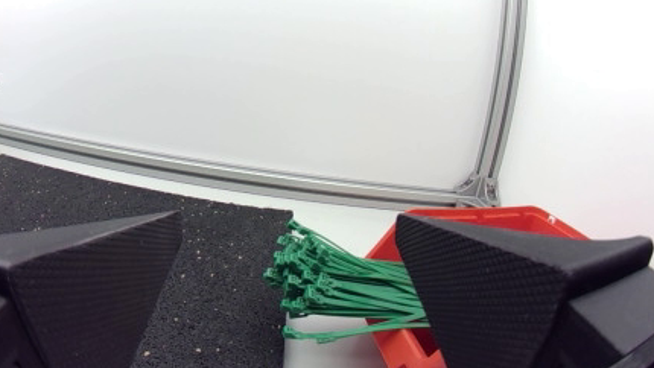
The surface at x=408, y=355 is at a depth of 22.3 cm.
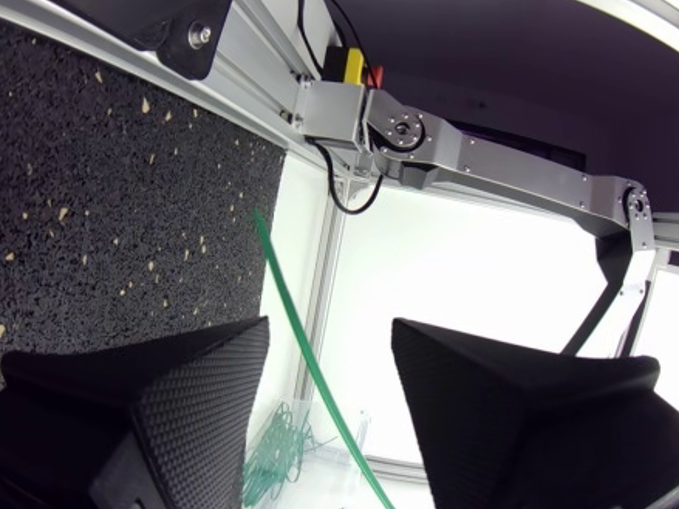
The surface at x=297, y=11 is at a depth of 32.8 cm.
